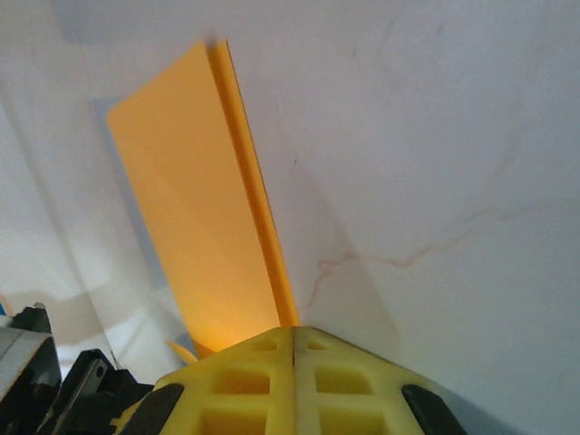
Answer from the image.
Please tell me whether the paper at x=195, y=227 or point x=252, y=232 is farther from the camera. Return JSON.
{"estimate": "paper at x=195, y=227"}
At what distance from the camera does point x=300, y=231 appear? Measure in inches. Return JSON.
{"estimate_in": 3.2}
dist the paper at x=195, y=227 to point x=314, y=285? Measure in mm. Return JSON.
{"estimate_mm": 59}
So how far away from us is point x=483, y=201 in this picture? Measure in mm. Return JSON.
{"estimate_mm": 47}
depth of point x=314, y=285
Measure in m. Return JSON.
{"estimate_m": 0.084}
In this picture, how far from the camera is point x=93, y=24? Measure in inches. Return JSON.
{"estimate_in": 5.6}
